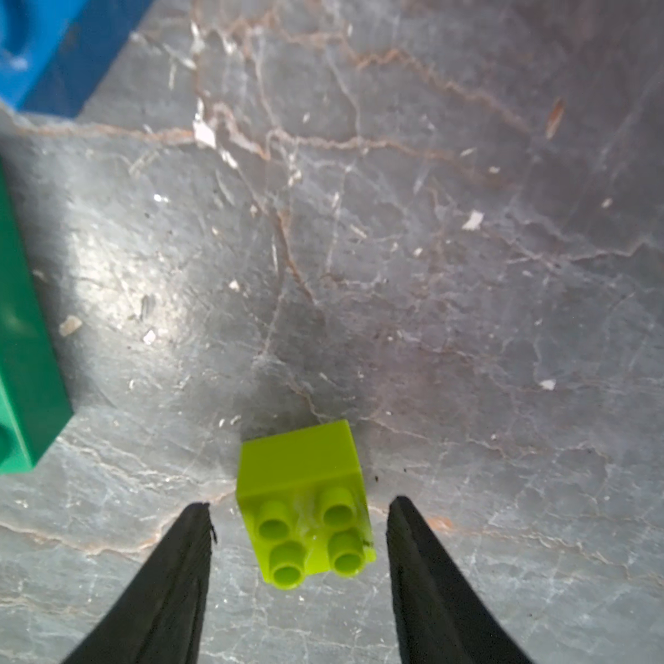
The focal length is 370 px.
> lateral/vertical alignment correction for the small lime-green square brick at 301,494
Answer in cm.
0.1 centimetres right, 1.4 centimetres up
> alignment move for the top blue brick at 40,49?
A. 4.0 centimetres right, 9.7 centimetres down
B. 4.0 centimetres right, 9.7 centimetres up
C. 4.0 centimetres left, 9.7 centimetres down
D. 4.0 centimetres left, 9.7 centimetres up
D.
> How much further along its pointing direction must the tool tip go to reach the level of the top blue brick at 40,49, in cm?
0.5 centimetres
